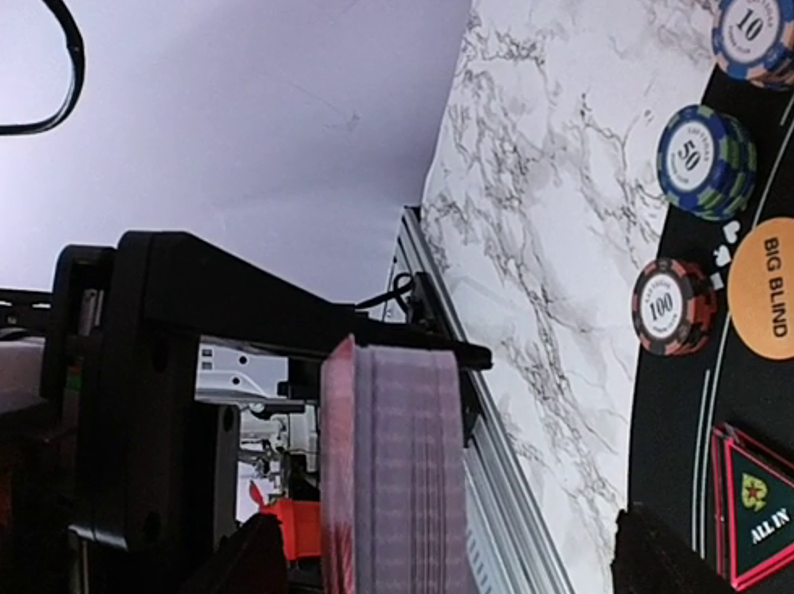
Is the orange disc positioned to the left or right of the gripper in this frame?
Right

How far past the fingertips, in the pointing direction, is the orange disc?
8.4 centimetres

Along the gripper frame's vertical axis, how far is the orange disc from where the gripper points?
Up by 0.7 centimetres

